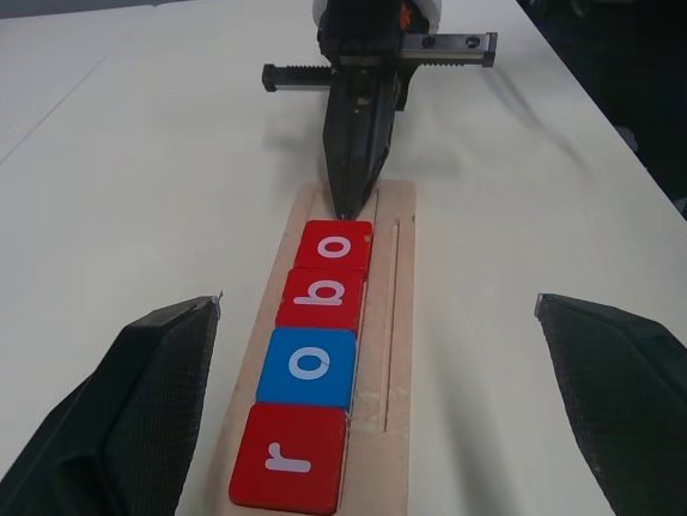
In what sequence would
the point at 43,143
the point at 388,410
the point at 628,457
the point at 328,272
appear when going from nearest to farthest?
the point at 628,457
the point at 388,410
the point at 328,272
the point at 43,143

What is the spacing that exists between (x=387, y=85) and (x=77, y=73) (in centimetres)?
36.2

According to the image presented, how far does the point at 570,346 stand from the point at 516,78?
0.295 metres

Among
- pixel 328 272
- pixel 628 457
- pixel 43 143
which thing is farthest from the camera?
pixel 43 143

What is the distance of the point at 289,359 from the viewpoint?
15.3 centimetres

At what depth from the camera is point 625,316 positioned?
78mm

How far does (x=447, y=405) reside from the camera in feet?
0.525

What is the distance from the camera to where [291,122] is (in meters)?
0.312

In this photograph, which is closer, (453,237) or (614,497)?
(614,497)

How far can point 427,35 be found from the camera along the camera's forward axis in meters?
0.219

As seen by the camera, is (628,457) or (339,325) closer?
(628,457)

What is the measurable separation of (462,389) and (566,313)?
0.081 meters

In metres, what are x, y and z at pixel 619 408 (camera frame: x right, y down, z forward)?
(0.044, 0.024, 0.074)

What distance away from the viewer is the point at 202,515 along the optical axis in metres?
0.134

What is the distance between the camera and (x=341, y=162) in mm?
219

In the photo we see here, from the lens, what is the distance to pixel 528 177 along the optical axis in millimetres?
249

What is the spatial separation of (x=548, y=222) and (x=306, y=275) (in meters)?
0.120

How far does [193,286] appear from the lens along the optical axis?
21.2cm

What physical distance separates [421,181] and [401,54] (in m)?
0.065

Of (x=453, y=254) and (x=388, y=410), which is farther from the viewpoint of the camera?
(x=453, y=254)

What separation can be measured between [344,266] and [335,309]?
2.2 centimetres

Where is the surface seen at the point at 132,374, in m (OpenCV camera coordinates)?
(-0.030, 0.017, 0.066)

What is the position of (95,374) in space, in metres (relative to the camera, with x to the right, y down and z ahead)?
(-0.036, 0.017, 0.067)
